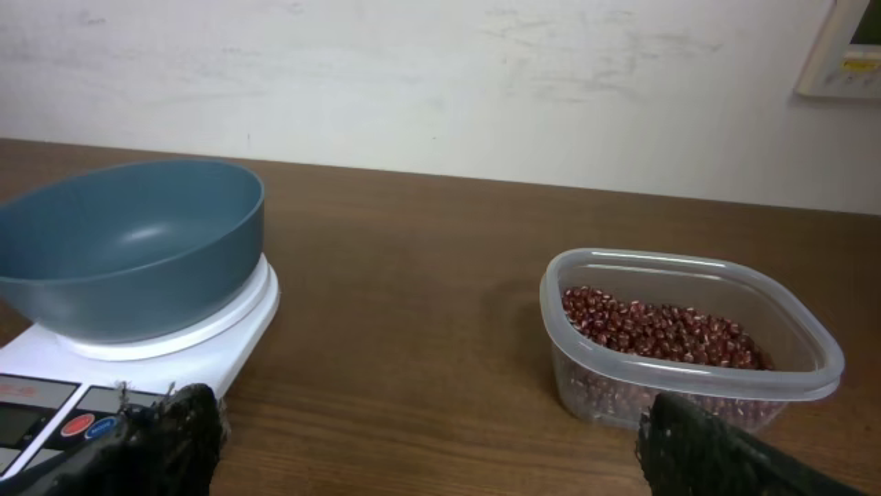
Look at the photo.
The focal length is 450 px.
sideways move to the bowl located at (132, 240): Left: 24.5 centimetres
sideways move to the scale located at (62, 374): Left: 23.1 centimetres
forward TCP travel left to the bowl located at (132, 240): 25.2 centimetres
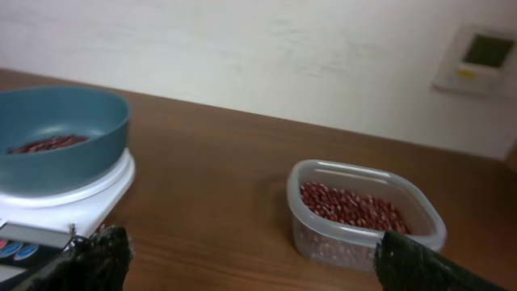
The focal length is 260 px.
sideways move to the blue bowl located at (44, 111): Left: 27.6 centimetres
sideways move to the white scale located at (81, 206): Left: 18.6 centimetres
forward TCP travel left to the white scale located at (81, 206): 15.1 centimetres
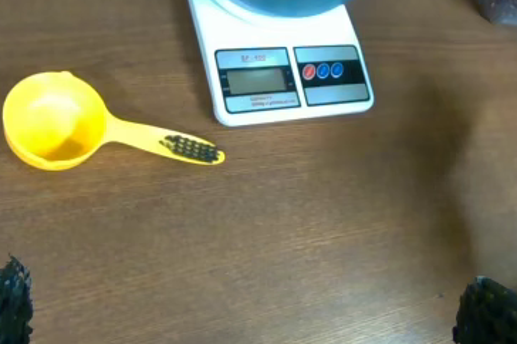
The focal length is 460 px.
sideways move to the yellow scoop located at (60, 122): Left: 13.5 centimetres
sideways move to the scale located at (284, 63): Right: 2.8 centimetres
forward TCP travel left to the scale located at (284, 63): 31.3 centimetres
